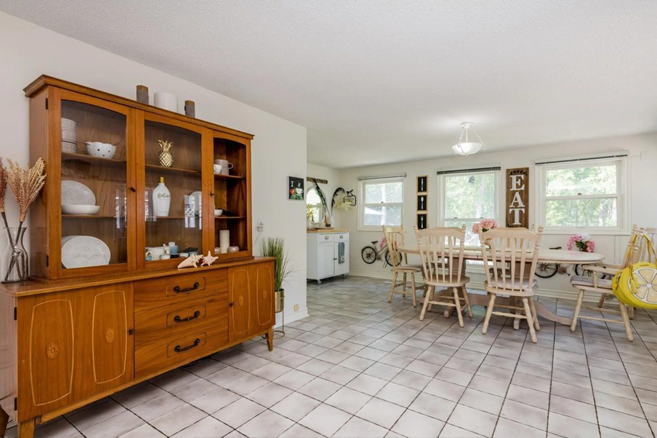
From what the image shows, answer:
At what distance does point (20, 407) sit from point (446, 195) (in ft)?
18.7

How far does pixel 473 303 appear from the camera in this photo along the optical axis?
3.79 metres

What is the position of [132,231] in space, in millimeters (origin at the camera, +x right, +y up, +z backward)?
(-1234, -81, -2112)

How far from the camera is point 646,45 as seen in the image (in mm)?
2004

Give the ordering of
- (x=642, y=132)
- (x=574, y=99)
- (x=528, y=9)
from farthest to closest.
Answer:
1. (x=642, y=132)
2. (x=574, y=99)
3. (x=528, y=9)

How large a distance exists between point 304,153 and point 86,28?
228 cm

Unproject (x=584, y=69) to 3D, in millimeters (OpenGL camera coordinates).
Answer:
(1931, 1122, -2350)

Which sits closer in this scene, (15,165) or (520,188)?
(15,165)

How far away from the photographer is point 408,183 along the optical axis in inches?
246

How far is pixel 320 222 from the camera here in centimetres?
669

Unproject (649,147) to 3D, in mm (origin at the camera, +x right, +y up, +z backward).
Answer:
(4251, 948, -4050)

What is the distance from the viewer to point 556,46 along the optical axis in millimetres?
2058

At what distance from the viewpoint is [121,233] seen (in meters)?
2.10

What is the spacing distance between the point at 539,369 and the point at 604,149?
12.2 ft

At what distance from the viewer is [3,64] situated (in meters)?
1.91

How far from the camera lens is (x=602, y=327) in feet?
10.6

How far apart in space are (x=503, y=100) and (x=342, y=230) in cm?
395

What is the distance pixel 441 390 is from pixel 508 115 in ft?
9.50

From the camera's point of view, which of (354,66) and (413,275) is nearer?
(354,66)

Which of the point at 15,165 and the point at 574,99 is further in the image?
the point at 574,99

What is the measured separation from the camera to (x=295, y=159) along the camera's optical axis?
3.83m

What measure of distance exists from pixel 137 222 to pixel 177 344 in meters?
0.84

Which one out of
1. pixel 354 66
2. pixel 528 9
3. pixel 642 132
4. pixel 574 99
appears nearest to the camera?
pixel 528 9
